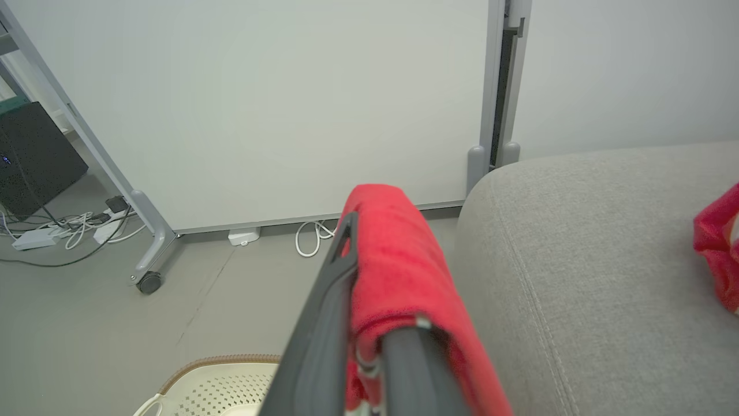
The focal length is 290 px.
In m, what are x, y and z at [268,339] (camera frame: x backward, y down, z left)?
(-0.631, 0.303, 0.223)

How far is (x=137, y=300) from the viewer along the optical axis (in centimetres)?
78.6

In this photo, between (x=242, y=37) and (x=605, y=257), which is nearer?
(x=605, y=257)

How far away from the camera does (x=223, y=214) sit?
2.780ft

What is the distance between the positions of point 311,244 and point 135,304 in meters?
0.522

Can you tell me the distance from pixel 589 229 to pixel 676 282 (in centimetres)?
8.0

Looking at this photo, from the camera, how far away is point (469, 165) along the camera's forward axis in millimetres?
713

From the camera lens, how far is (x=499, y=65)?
570 millimetres

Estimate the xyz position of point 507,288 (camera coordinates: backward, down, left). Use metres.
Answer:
(-0.284, 0.085, -0.144)

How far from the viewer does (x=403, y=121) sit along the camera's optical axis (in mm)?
649

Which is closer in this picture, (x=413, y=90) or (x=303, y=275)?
(x=413, y=90)

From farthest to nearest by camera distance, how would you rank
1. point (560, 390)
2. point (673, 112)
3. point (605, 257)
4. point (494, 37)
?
point (673, 112) > point (494, 37) > point (605, 257) > point (560, 390)

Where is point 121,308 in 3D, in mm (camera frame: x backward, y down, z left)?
(-769, 294, 696)

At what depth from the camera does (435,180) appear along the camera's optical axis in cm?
74.8

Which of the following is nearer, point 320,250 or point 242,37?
point 242,37

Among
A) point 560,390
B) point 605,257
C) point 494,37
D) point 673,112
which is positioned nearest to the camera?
point 560,390

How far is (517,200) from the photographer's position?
352 mm

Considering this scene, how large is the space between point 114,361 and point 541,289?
909mm

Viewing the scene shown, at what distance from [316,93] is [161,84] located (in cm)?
34.9

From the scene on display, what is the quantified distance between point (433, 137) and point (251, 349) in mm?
637

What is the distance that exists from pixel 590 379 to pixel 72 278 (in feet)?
4.498

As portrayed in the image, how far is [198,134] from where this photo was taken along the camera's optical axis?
68.6 centimetres

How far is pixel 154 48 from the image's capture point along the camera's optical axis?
1.858ft
